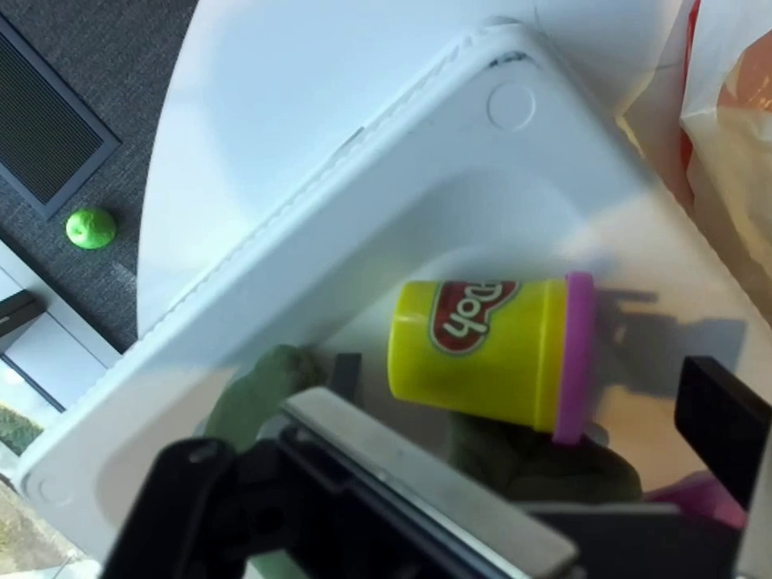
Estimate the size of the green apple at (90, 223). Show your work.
Actual span ≈ 8.3 cm
Edge pixels: (90, 207), (90, 249)
Span in the image = 249 - 207 = 42 px
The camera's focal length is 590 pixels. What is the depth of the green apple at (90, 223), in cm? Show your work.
Distance = focal length · actual span / span in the image = 590 · 8.3 / 42 = 116.6 cm
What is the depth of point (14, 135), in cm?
118.2
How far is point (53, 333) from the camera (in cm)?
130.6
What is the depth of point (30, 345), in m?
1.325
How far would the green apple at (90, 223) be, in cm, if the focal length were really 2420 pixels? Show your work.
Distance = focal length · actual span / span in the image = 2420 · 8.3 / 42 = 478.2 cm
